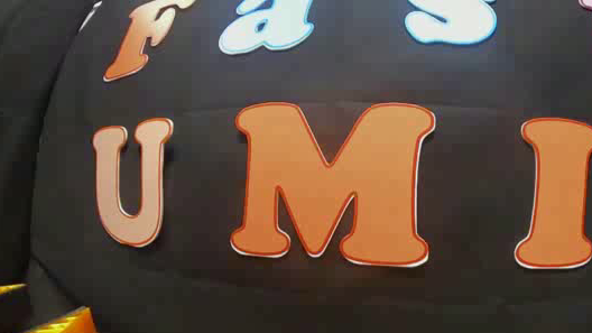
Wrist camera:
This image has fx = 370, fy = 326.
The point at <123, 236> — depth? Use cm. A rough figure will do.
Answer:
Roughly 78 centimeters from the viewpoint.
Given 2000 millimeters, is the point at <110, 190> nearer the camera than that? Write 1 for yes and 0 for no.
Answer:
1
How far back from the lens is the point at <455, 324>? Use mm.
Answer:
Looks like 523 millimeters.
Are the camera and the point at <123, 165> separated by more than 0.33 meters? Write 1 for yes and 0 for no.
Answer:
1
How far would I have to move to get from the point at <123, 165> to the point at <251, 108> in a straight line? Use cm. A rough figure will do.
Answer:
37 centimeters or so.
